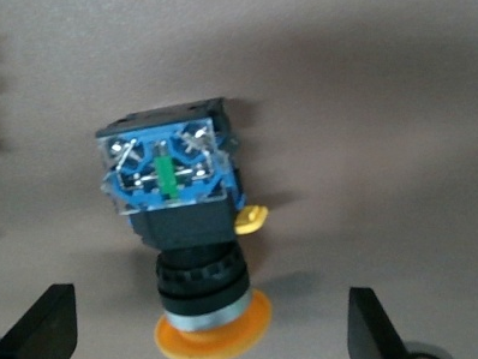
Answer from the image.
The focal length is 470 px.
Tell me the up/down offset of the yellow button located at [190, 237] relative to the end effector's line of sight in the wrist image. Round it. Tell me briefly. That's 0.03m up, gripper frame.
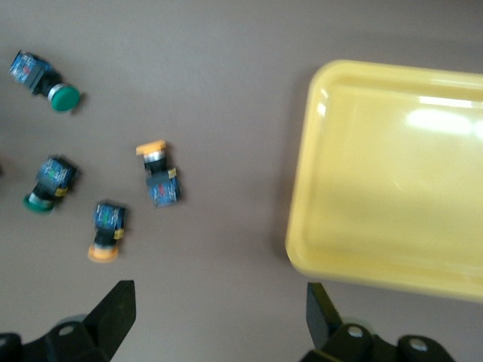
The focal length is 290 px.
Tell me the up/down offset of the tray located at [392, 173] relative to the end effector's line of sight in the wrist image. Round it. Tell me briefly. That's 0.05m up, gripper frame.
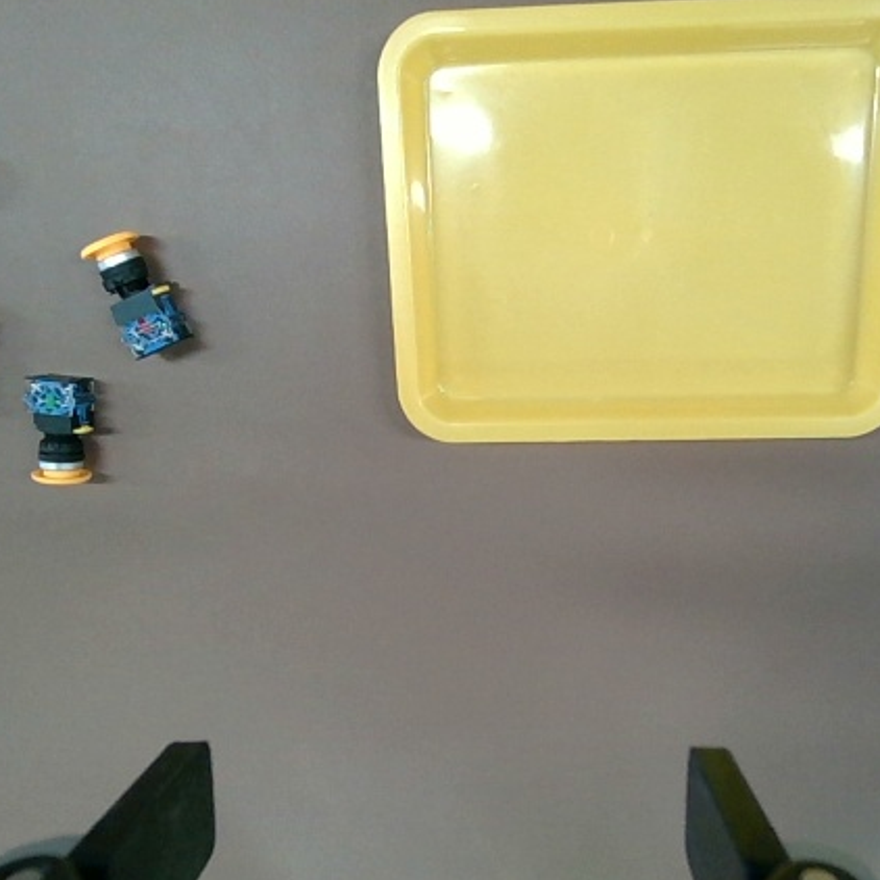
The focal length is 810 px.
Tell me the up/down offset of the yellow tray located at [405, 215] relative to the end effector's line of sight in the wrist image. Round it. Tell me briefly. That's 0.18m up, gripper frame.
